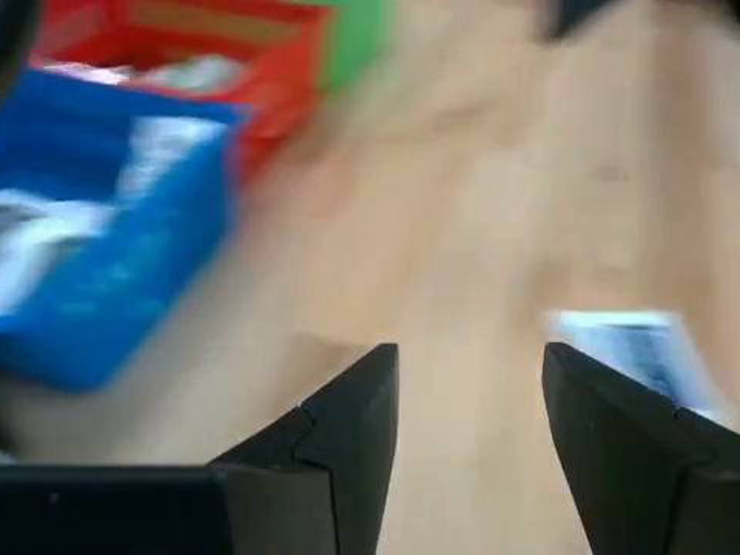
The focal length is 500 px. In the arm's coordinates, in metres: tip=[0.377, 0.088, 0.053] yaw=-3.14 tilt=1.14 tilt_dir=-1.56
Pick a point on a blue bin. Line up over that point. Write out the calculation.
Blue bin: at (50, 147)
Where the gripper would land: (464, 490)
Error right in the picture ≈ -0.188 m
Error up in the picture ≈ 0.143 m
Picture right, in the arm's axes = (cos(yaw), sin(yaw)) = (cos(-3.14), sin(-3.14)) = (-1.000, -0.002)
Picture up, in the arm's axes = (-sin(yaw), cos(yaw)) = (0.002, -1.000)
Move = error right × picture right + error up × picture up = -0.188 × (-1.000, -0.002) + 0.143 × (0.002, -1.000) = (0.188, -0.143) m
Goal = tip + move = (0.377, 0.088) + (0.188, -0.143) = (0.565, -0.055) m
Distance to move = √(0.188² + (-0.143)²) = 0.236 m
Already lined up (within 0.02 m)? 0.236 ≥ 0.02, so no
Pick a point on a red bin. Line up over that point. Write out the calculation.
Red bin: at (105, 33)
Where the gripper would land: (464, 490)
Error right in the picture ≈ -0.203 m
Error up in the picture ≈ 0.247 m
Picture right, in the arm's axes = (cos(yaw), sin(yaw)) = (cos(-3.14), sin(-3.14)) = (-1.000, -0.002)
Picture up, in the arm's axes = (-sin(yaw), cos(yaw)) = (0.002, -1.000)
Move = error right × picture right + error up × picture up = -0.203 × (-1.000, -0.002) + 0.247 × (0.002, -1.000) = (0.203, -0.247) m
Goal = tip + move = (0.377, 0.088) + (0.203, -0.247) = (0.580, -0.159) m
Distance to move = √(0.203² + (-0.247)²) = 0.320 m
Already lined up (within 0.02 m)? 0.320 ≥ 0.02, so no
